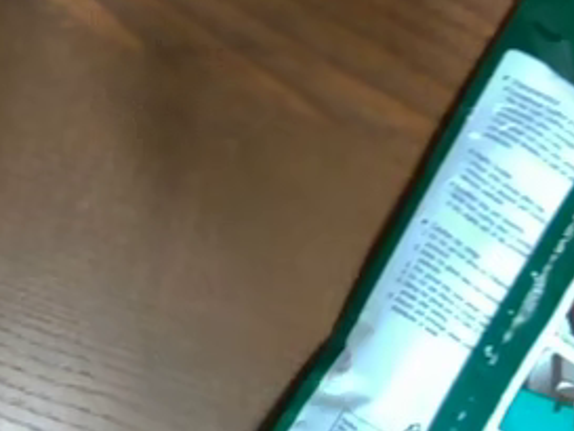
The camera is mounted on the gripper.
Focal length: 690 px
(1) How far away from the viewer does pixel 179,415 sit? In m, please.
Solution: Estimated at 0.266m.
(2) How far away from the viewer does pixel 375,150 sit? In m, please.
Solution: Estimated at 0.286m.
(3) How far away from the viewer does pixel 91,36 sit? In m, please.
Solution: Estimated at 0.262m.
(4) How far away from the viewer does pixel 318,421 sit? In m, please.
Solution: Estimated at 0.264m.
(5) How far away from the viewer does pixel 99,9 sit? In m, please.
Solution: Estimated at 0.263m.
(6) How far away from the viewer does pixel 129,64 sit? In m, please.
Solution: Estimated at 0.265m.
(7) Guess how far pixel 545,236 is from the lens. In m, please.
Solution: I'd say 0.283m.
